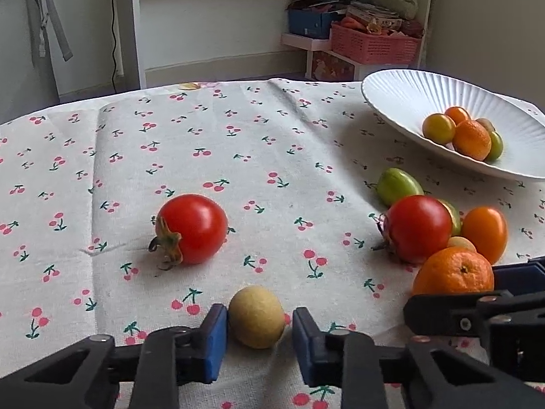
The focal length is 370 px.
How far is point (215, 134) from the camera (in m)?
0.30
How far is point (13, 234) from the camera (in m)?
0.20
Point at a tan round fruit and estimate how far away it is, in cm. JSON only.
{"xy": [255, 308], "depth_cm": 14.7}
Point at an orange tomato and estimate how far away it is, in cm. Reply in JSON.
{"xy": [484, 226], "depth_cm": 19.3}
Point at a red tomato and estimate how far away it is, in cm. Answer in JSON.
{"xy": [189, 224], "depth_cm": 18.0}
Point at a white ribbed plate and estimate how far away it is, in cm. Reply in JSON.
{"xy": [405, 98], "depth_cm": 33.1}
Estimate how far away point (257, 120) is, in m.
0.32
